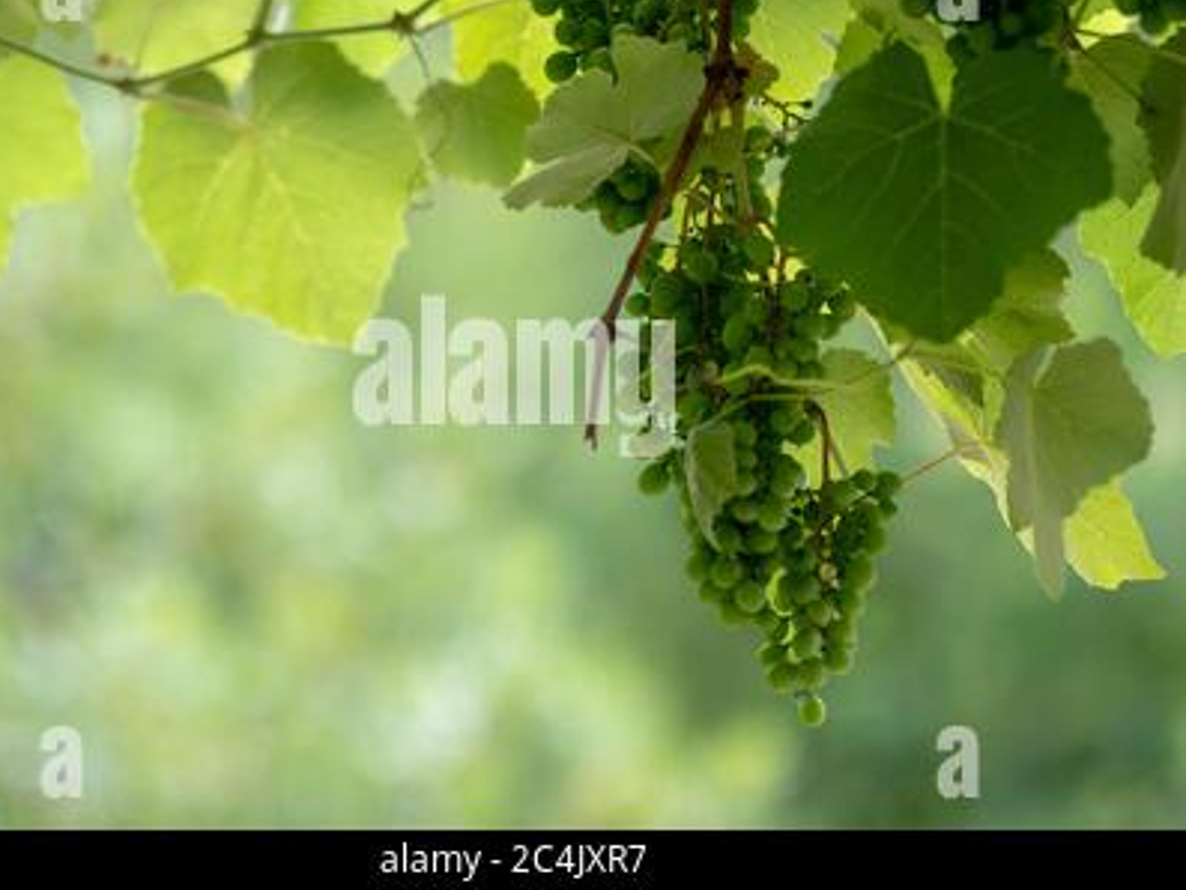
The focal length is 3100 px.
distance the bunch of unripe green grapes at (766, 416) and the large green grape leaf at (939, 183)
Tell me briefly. Close to 12.7 centimeters.
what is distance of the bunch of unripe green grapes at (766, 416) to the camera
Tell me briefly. About 112.4 centimeters from the camera.
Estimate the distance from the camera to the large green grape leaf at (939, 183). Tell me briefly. 103.7 centimeters.
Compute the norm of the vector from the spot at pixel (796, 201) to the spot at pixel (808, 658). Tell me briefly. 18.2 centimeters
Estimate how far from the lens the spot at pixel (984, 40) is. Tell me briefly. I'd say 104.9 centimeters.
